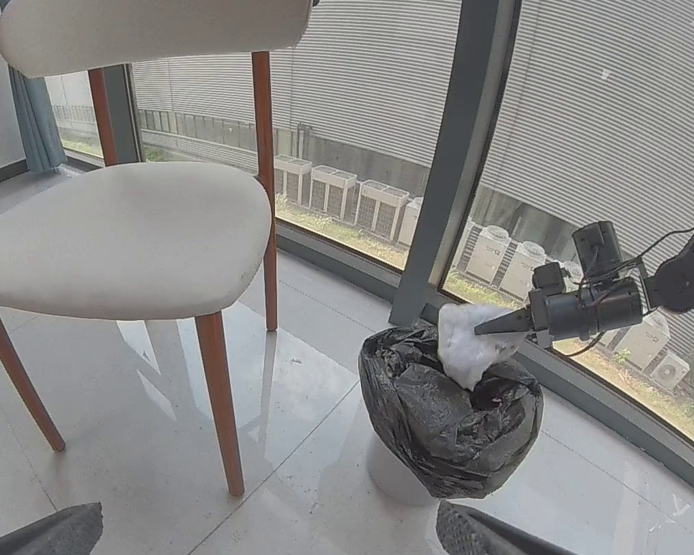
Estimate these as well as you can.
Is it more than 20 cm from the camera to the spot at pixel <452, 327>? yes
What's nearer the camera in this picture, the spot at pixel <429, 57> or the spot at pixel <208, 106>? Of the spot at pixel <429, 57> and the spot at pixel <208, 106>, the shallower in depth is the spot at pixel <429, 57>.
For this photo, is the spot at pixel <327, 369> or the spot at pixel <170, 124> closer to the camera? In the depth comparison of the spot at pixel <327, 369> and the spot at pixel <170, 124>, the closer one is the spot at pixel <327, 369>.
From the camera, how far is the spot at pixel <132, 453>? The distance between the lens and the spot at pixel <132, 453> is 52.0 cm.
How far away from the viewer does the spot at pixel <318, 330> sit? From the lens, the spot at pixel <318, 330> is about 88.9 cm away.
